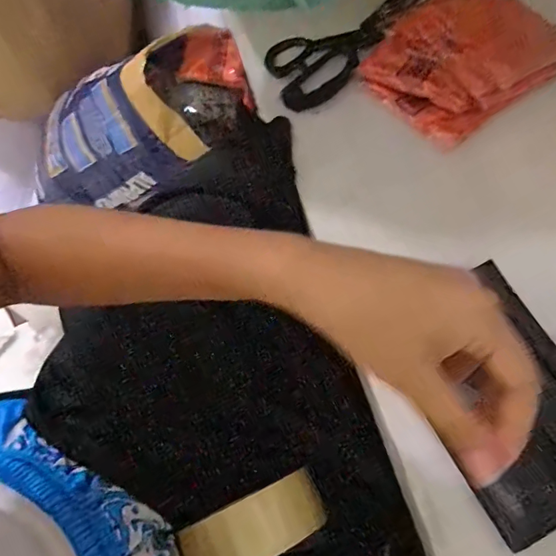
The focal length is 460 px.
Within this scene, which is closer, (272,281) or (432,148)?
(272,281)

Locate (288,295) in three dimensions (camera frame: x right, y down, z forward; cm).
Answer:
(0.5, 0.8, 21.3)

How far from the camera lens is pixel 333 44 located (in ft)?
1.599

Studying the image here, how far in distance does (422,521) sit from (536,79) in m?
0.424

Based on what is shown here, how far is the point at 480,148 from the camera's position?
17.31 inches

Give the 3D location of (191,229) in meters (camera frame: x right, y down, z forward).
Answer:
(-0.046, -0.026, 0.244)

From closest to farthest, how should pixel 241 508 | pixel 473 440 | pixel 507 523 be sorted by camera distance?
pixel 473 440 < pixel 507 523 < pixel 241 508

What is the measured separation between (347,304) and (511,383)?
0.080 meters

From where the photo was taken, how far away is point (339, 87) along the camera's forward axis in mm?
473

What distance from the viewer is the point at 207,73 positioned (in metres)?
0.834

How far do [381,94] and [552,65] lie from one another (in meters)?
0.174

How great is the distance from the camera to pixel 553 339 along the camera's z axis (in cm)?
37.8

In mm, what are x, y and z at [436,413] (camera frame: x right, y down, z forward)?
(71, 61, 205)

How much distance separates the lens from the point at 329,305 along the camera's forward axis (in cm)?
20.7

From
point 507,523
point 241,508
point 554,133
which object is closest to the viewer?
point 507,523

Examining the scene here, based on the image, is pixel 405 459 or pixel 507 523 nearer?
pixel 507 523

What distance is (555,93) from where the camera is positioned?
1.471 ft

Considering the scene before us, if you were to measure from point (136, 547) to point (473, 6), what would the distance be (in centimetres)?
59.0

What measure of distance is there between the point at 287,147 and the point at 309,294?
0.283 metres

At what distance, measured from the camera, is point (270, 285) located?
8.48 inches

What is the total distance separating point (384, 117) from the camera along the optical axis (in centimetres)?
45.8

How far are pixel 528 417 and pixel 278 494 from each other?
0.783ft
